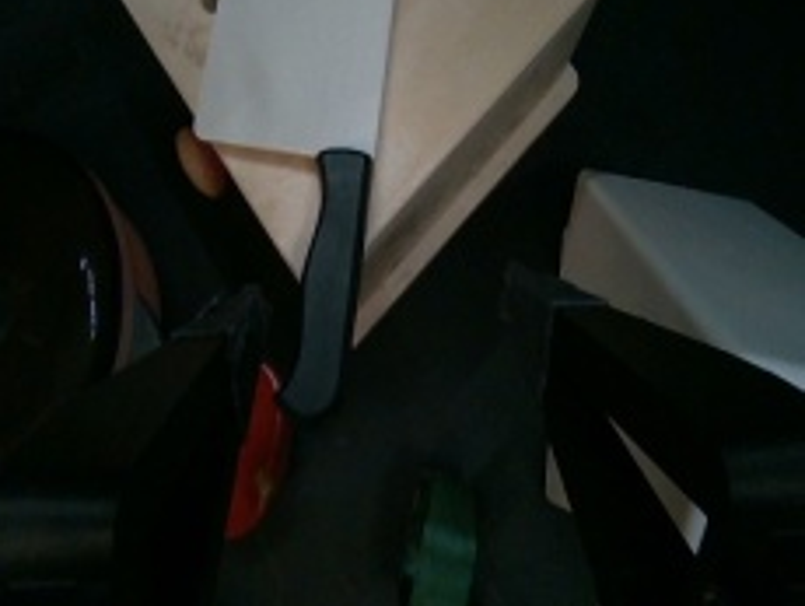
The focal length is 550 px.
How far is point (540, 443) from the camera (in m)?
0.24
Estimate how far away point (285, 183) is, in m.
0.15
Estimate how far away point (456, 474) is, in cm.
23.7
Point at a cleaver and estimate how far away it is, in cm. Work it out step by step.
Location: (323, 57)
Edges: (203, 83), (380, 106)
Span in pixels = sqrt((380 - 203)^2 + (106 - 83)^2) = 178 px
Physical span: about 5.0 cm
Depth = focal length * physical span / span in pixels = 550 * 5.0 / 178 = 15.4 cm
